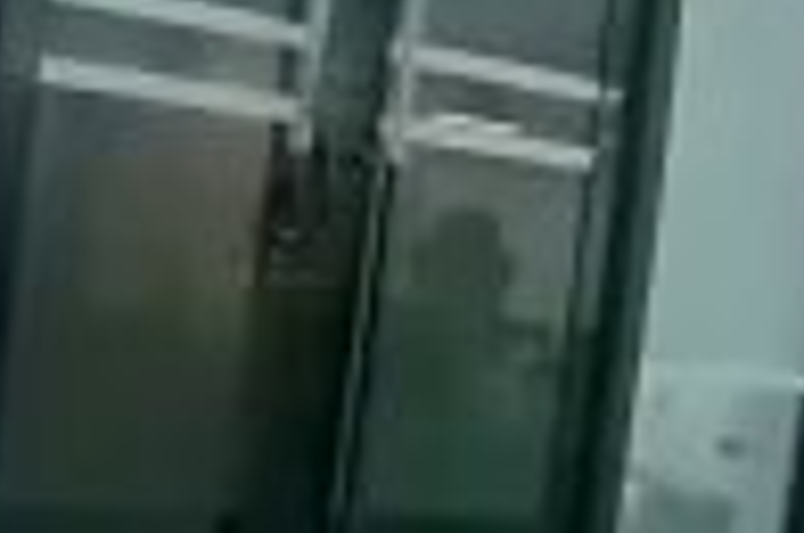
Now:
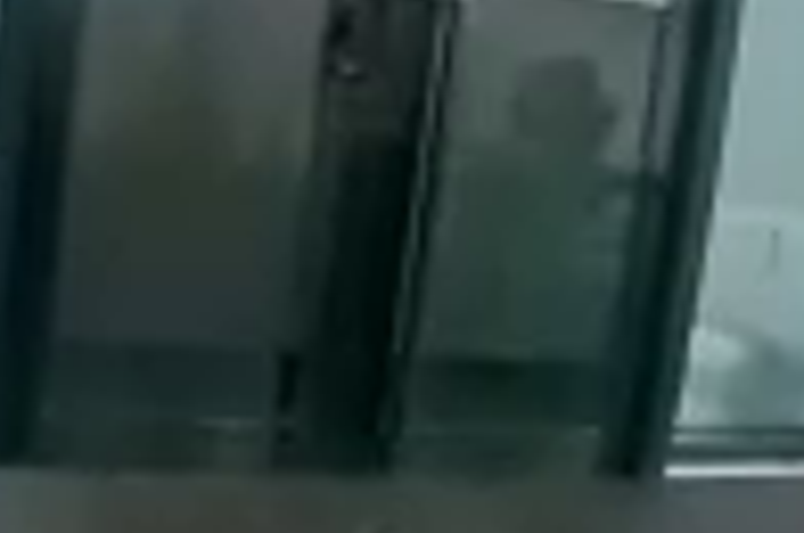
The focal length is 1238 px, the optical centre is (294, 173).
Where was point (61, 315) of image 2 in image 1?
[0, 481]
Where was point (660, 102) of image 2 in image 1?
[585, 262]
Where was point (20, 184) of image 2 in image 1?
out of view
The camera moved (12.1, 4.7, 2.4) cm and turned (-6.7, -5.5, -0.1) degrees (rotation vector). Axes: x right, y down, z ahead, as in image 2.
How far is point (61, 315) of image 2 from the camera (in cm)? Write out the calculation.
Same point in image 1: (0, 481)
Lens distortion: too large to triangulate
Estimated depth ≈ 257.3 cm
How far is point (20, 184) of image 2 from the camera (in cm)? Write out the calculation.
Same point in image 1: out of view, so can't triangulate
Estimated depth ≈ 246.8 cm
